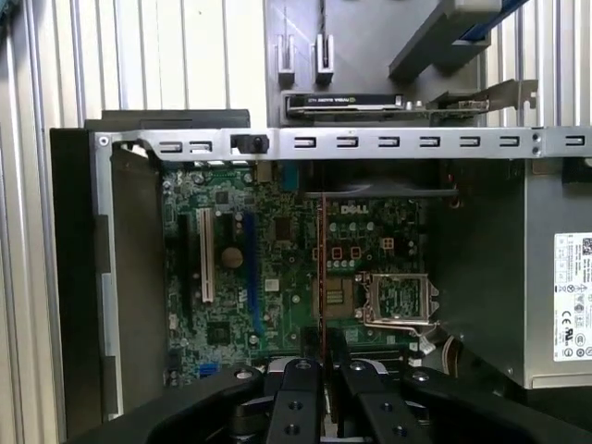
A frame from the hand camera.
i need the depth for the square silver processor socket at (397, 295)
35.7 cm.

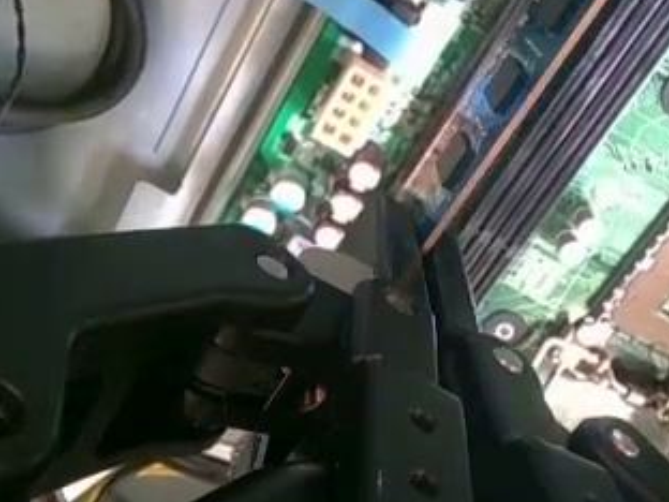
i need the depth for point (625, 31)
18.1 cm.

